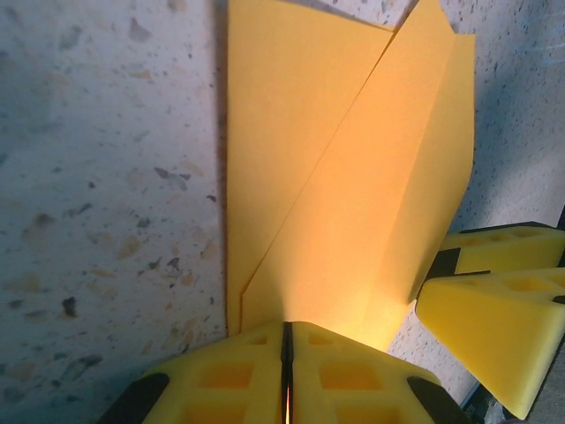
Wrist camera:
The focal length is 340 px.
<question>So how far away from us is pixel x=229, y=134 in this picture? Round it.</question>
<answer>Close to 0.06 metres.</answer>
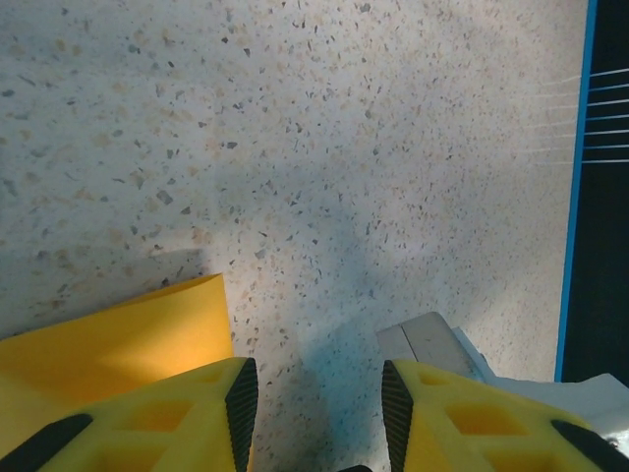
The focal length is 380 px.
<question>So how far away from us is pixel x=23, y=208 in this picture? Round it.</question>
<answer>Close to 0.09 metres.</answer>
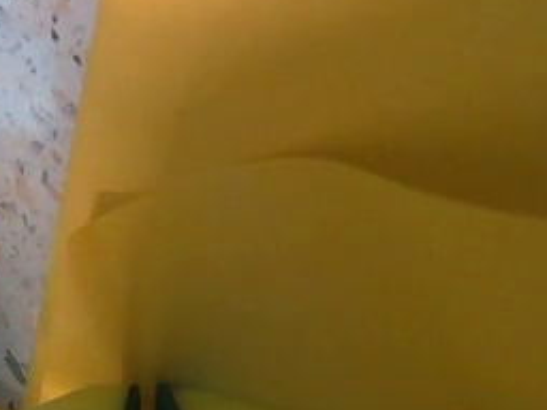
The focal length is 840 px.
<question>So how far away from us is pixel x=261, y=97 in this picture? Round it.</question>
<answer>Close to 0.07 metres.</answer>
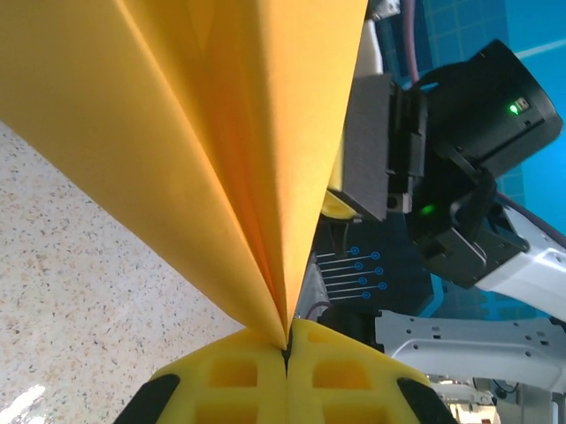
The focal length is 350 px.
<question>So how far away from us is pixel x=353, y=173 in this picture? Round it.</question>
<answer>Close to 0.12 metres.</answer>
